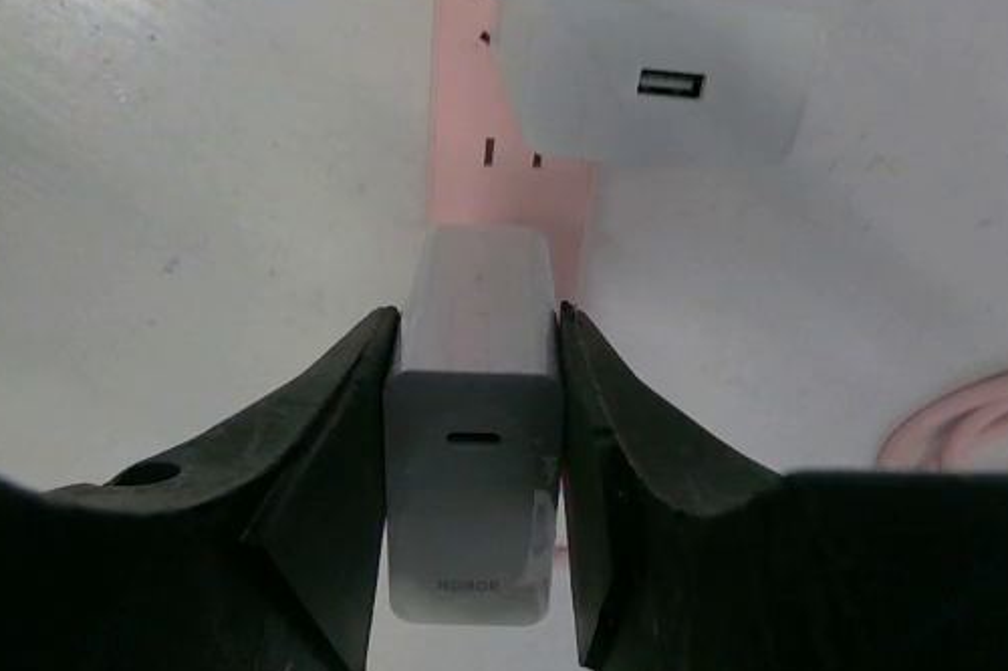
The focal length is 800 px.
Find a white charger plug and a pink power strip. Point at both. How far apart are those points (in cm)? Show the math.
White charger plug: pixel (474, 383), depth ≈ 12.1 cm
Pink power strip: pixel (486, 180), depth ≈ 20.7 cm
Difference in the image plane ≈ 3.6 cm
Depth difference = 20.7 − 12.1 = 8.6 cm
Distance = √(difference in the image plane² + depth difference²) = √(3.6² + 8.6²) = 9.3 cm
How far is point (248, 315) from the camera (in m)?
0.25
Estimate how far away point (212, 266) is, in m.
0.24
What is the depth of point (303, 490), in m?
0.08
